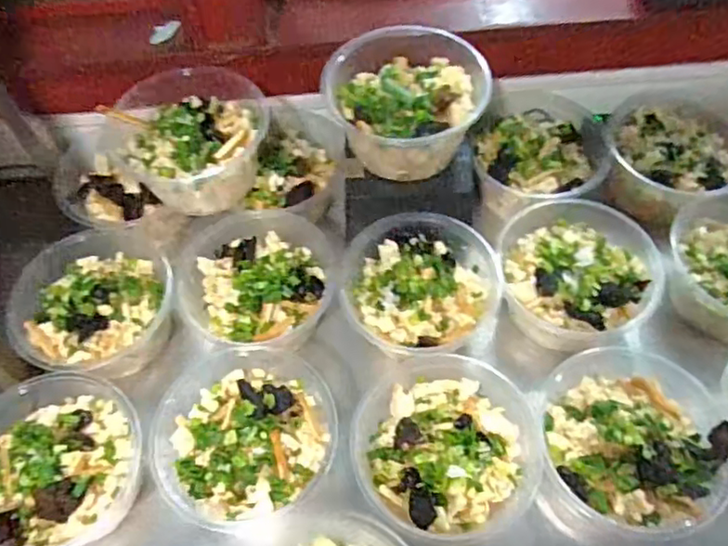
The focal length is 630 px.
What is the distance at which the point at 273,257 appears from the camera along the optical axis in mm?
689

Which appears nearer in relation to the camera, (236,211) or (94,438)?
(94,438)

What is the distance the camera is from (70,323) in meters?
0.652

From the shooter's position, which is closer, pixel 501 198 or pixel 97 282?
pixel 97 282

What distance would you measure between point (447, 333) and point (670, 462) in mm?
231

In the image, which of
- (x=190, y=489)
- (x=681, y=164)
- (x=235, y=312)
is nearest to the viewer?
(x=190, y=489)

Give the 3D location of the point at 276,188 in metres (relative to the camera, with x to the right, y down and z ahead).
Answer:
(-0.104, -0.099, 0.743)

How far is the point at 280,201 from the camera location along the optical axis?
74.2 centimetres

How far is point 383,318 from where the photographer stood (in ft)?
2.147

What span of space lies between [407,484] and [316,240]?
28.4 cm

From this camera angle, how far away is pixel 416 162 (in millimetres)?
666

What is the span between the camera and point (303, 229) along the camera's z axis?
70.5 cm

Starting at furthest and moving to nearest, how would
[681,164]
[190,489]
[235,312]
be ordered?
[681,164] > [235,312] > [190,489]

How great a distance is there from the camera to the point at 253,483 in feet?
1.869

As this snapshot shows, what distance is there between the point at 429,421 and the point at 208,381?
223 mm

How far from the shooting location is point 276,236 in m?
0.719

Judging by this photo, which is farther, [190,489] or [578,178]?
[578,178]

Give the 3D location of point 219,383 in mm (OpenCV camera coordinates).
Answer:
(-145, 111, 632)

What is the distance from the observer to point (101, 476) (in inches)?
22.90

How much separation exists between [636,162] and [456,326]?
0.326 meters

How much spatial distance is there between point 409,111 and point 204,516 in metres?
0.433

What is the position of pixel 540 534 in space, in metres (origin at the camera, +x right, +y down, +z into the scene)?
(0.172, 0.254, 0.610)

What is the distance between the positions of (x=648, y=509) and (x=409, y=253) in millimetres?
335
